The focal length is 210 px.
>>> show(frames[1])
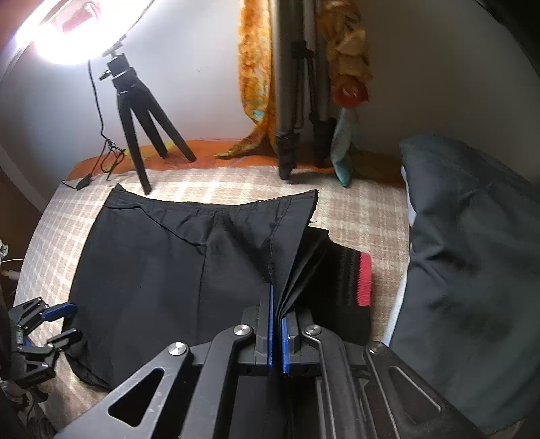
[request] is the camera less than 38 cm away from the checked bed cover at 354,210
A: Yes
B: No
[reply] A
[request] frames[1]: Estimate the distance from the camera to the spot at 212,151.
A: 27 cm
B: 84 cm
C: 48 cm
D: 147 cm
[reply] A
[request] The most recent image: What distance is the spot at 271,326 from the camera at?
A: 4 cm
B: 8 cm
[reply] B
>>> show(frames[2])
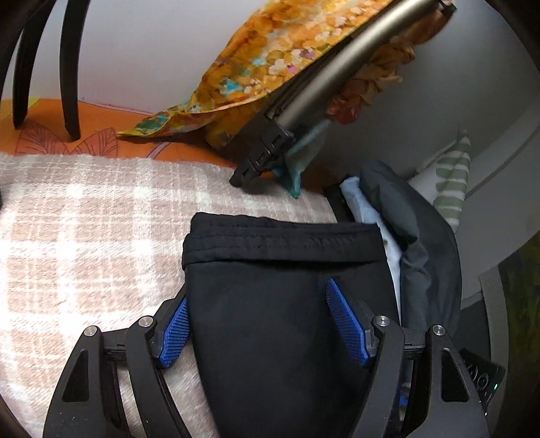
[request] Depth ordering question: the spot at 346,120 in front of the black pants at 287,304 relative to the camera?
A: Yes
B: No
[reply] B
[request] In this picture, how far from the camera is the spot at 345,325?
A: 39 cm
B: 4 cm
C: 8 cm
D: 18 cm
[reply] C
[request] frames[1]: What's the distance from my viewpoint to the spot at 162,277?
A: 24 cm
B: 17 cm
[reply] B
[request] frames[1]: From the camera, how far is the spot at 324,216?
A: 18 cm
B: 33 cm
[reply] A
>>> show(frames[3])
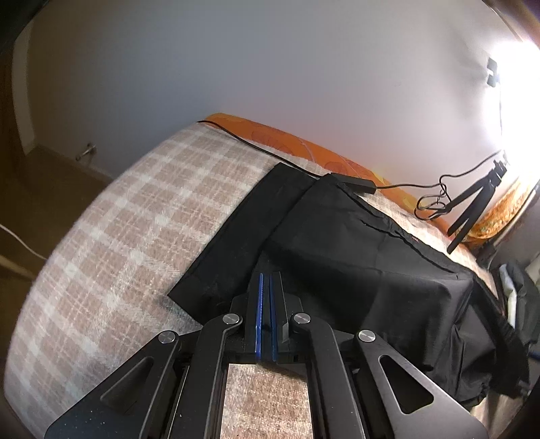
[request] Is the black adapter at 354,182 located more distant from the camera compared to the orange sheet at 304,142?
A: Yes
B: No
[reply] B
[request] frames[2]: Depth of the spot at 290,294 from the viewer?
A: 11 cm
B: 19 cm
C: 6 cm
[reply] A
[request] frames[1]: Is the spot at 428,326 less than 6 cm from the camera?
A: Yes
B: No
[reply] B
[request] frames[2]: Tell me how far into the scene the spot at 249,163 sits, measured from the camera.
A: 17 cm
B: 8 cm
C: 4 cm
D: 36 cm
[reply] A
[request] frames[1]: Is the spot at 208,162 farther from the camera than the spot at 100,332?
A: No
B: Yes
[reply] B
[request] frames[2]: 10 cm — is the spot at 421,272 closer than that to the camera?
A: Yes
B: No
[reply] B
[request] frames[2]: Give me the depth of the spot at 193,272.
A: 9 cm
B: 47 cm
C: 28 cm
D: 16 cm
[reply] A
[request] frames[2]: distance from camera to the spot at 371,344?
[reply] 6 cm
